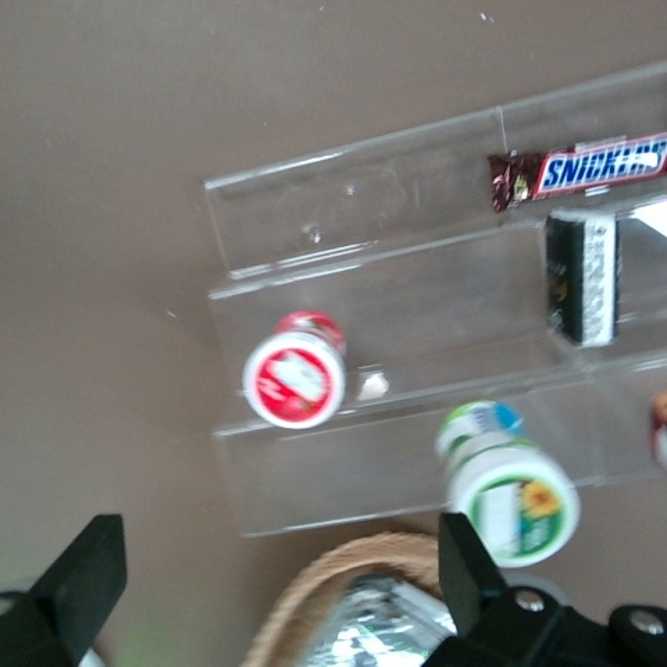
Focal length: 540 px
- How far is the green gum bottle at column 510, row 487 from where the fingertips are? In metres, please. A rough figure will do. Digits only.
= 0.13
